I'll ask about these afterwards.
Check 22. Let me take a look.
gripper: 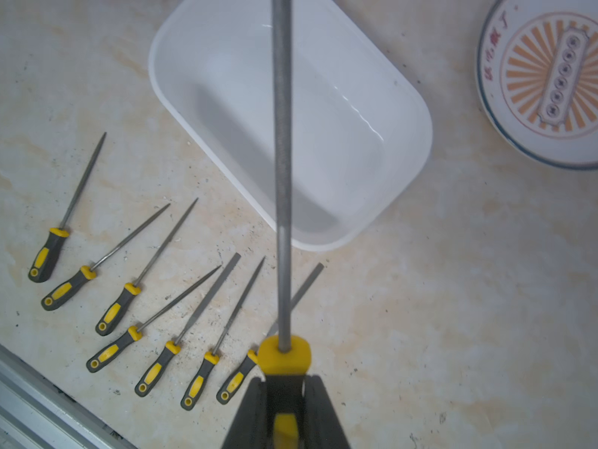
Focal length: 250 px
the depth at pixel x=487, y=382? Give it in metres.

0.268 m

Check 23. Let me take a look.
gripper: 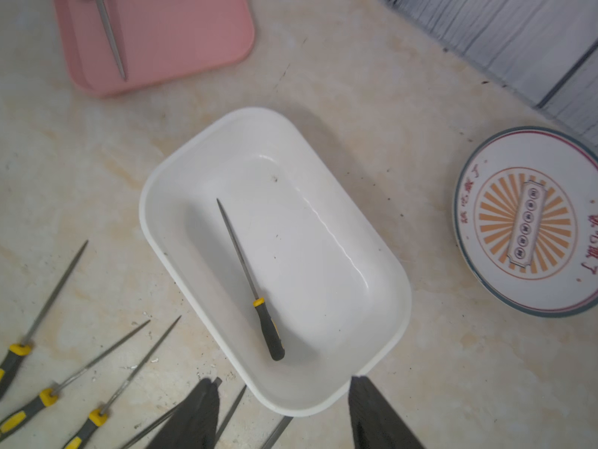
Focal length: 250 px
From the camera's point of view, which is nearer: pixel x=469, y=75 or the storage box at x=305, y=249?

the storage box at x=305, y=249

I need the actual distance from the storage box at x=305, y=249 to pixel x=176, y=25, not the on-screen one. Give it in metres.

0.298 m

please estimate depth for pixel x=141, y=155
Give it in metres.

0.283 m

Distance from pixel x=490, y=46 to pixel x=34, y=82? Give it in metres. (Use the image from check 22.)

0.506 m

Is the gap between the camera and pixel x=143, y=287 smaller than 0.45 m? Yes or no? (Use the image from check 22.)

yes

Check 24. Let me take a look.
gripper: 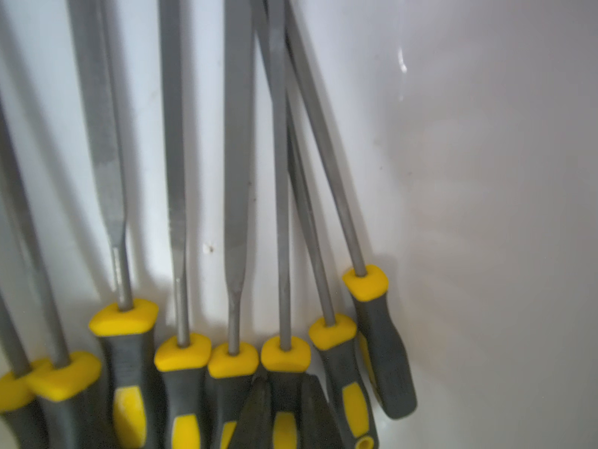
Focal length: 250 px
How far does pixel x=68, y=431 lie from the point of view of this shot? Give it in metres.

0.063 m

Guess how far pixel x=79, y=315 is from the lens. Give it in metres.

0.072 m

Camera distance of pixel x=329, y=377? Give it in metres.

0.089 m

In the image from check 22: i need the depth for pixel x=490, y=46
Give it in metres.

0.270 m

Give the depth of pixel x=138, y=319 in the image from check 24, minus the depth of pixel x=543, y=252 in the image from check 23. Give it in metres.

-0.229 m

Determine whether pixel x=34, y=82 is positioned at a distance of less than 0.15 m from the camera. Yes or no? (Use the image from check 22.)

no

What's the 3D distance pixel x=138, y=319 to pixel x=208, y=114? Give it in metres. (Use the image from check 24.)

0.058 m

